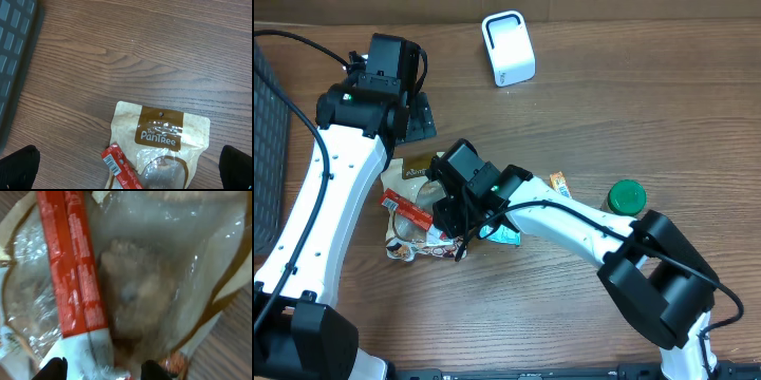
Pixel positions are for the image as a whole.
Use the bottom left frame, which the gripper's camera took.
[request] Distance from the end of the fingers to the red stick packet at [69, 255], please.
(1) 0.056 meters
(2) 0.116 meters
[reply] 1
